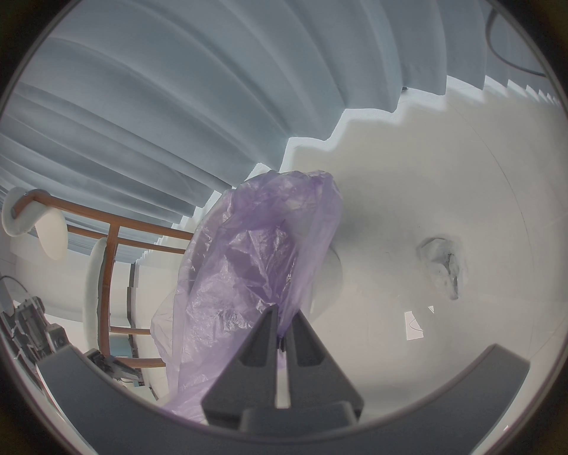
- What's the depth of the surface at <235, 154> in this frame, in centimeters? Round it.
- 49 centimeters
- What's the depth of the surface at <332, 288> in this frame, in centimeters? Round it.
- 33 centimeters
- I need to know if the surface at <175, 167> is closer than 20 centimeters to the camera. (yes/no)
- no
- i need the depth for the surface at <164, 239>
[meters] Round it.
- 1.06 meters
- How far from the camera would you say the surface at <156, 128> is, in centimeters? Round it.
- 29 centimeters
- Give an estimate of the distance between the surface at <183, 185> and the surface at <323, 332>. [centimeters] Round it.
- 71 centimeters
